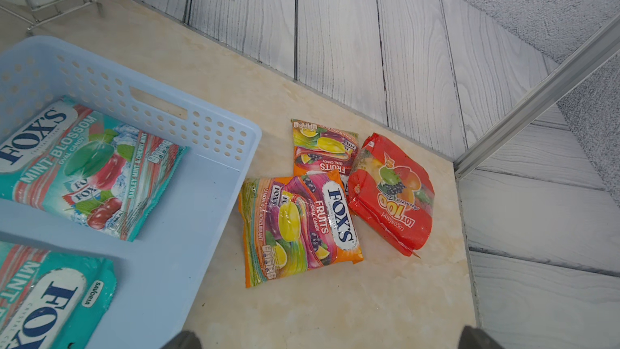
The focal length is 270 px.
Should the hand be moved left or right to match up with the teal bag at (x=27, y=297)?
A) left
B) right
A)
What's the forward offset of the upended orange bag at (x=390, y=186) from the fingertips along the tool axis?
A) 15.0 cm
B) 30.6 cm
B)
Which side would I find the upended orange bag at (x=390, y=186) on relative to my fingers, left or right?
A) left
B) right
B)
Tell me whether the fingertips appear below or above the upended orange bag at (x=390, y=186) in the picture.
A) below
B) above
A)
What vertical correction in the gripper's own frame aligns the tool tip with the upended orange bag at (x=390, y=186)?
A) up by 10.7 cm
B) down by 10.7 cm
B)
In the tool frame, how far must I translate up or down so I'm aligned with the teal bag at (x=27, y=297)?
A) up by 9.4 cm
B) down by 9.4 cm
B)
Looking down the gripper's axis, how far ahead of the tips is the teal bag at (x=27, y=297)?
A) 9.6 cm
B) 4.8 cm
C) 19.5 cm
A)
